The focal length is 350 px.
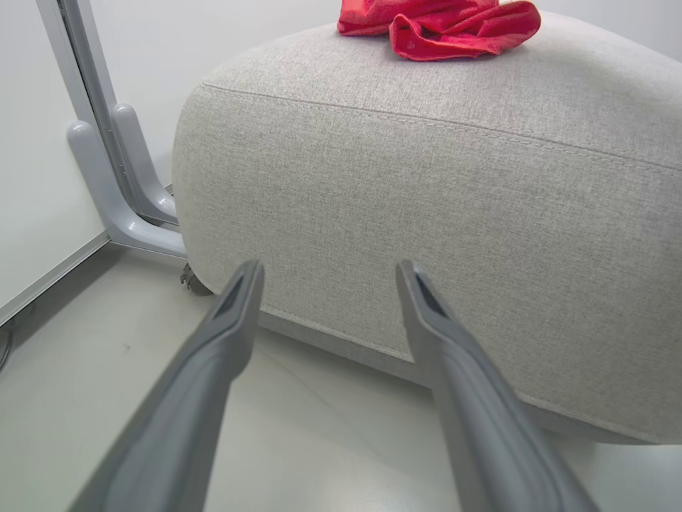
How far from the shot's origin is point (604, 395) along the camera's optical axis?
26.7 centimetres

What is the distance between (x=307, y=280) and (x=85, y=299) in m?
0.421

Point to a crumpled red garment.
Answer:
(447,25)

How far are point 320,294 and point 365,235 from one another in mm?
84

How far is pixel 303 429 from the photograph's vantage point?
0.398 metres

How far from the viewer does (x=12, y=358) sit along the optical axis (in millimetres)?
443

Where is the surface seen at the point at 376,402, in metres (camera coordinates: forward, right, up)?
(0.426, 0.042, -0.177)

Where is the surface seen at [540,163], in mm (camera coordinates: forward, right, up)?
(213, 124, 58)

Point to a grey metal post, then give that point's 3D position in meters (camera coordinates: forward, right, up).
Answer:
(118, 161), at (0.519, -0.341, 0.145)

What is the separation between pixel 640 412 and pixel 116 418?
512mm

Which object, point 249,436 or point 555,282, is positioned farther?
point 249,436

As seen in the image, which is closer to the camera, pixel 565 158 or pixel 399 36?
pixel 565 158

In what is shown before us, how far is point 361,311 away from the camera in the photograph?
0.315m

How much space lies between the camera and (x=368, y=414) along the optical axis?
416mm

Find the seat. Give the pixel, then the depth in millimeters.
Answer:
(490,214), 228 millimeters

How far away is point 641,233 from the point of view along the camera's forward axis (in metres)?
0.203

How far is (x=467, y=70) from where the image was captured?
25.2cm

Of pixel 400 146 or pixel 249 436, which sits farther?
pixel 249 436

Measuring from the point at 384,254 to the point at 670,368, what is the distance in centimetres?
21.3

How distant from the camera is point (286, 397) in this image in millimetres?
426
